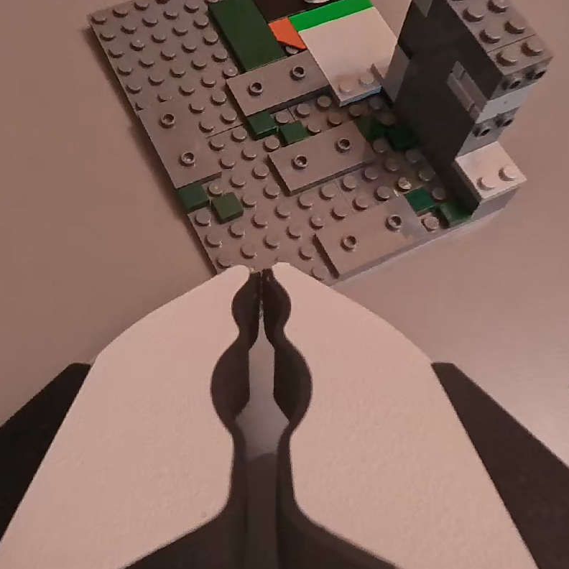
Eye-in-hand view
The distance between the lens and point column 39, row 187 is 187 mm.
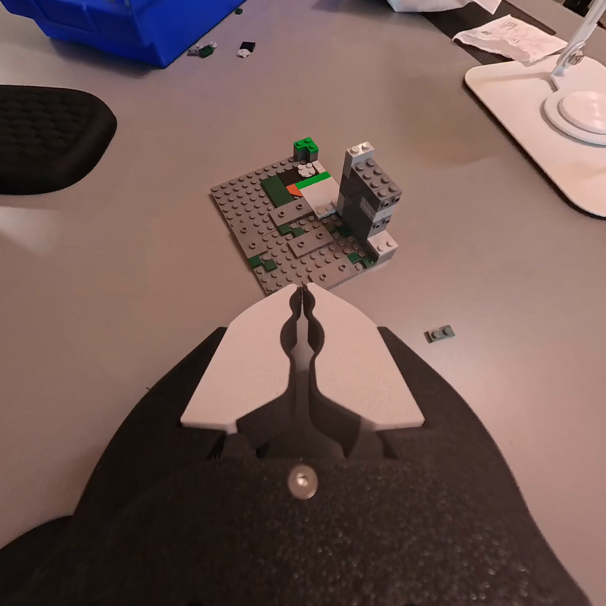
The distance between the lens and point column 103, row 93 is 280 mm.
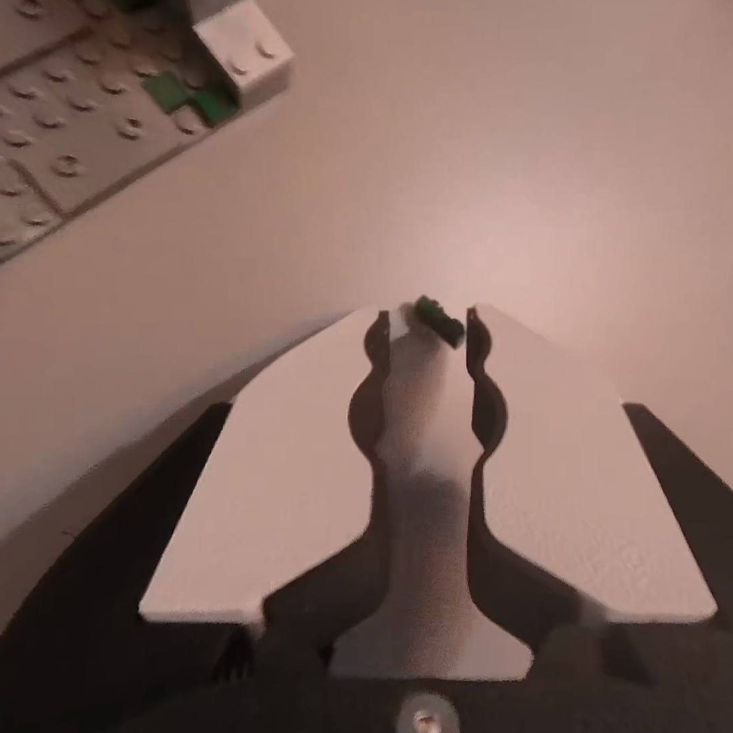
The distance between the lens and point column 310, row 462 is 85 mm.
